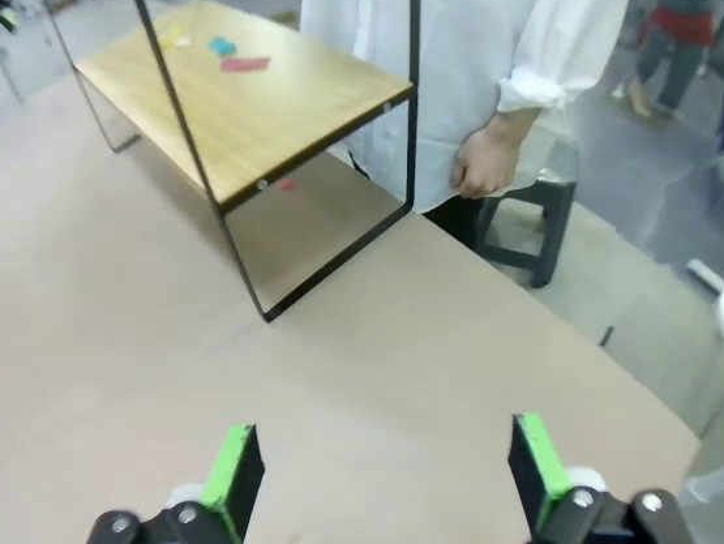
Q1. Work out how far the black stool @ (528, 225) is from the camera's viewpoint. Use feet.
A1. Seen from the camera, the black stool @ (528, 225) lies at a depth of 5.0 feet.

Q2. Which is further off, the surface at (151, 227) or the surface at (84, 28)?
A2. Looking at the surface at (151, 227) and the surface at (84, 28), the one further back is the surface at (84, 28).

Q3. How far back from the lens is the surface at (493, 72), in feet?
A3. The surface at (493, 72) is at a depth of 1.9 feet.

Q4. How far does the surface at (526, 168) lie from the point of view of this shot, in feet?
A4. The camera is separated from the surface at (526, 168) by 2.4 feet.

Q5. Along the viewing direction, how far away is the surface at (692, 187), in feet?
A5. The image puts the surface at (692, 187) at a depth of 5.5 feet.

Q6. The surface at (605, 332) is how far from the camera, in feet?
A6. The z-distance from the camera to the surface at (605, 332) is 4.3 feet.

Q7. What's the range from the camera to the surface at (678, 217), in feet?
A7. From the viewpoint of this photo, the surface at (678, 217) is 5.2 feet away.

